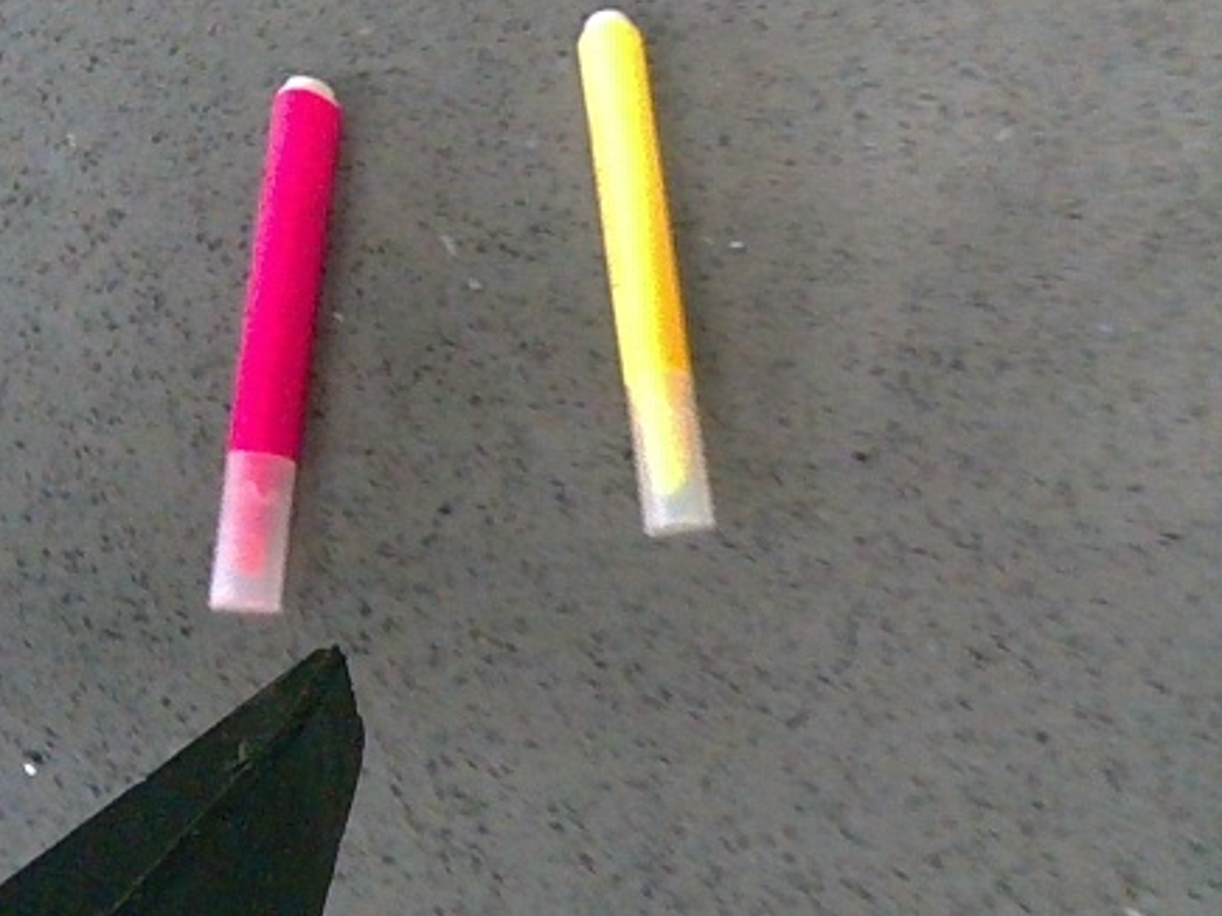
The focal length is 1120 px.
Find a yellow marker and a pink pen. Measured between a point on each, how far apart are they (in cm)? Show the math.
Yellow marker: pixel (613, 71), depth ≈ 27.4 cm
Pink pen: pixel (307, 116), depth ≈ 27.5 cm
Offset across the image ≈ 7.6 cm
Depth offset = 27.5 − 27.4 = 0.1 cm
Straight-line distance = √(offset across the image² + depth offset²) = √(7.6² + 0.1²) = 7.6 cm
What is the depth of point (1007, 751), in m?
0.236
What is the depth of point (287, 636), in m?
0.253
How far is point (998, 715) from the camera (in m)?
0.238
